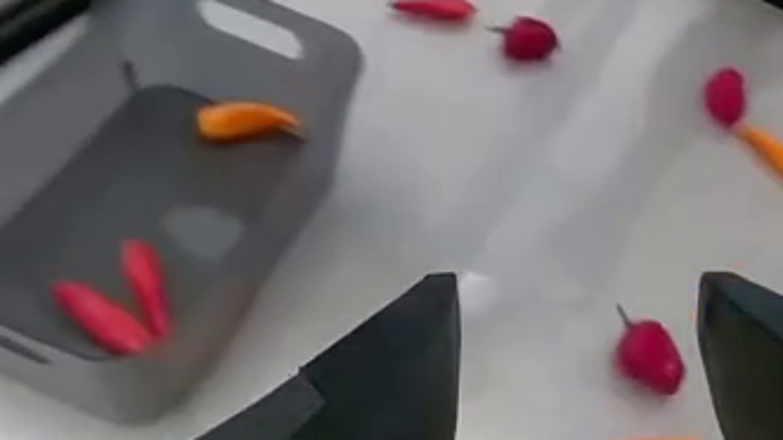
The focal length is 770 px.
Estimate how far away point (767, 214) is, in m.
0.48
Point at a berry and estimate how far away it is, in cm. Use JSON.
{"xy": [654, 353], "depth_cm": 37.6}
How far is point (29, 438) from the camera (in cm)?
31.0
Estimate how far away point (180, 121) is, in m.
0.42
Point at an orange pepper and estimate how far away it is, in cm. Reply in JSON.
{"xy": [247, 119], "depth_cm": 41.9}
